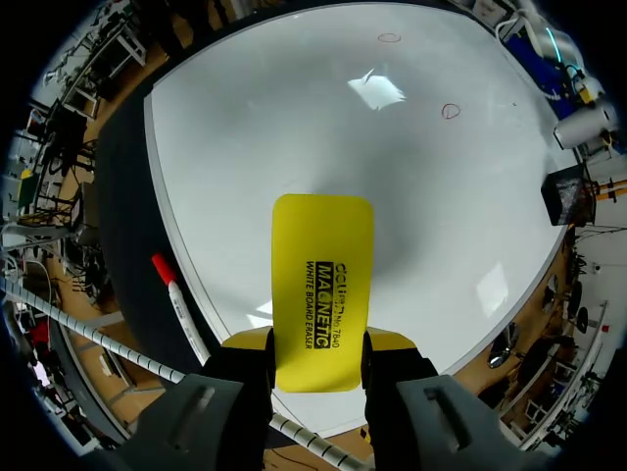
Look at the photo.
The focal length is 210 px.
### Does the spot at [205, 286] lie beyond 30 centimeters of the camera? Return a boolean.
False

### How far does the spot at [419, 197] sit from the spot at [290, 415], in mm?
271

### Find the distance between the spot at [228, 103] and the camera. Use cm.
18.4

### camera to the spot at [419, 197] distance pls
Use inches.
6.9

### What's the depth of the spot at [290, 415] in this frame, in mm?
170

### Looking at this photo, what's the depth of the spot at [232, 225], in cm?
17.9

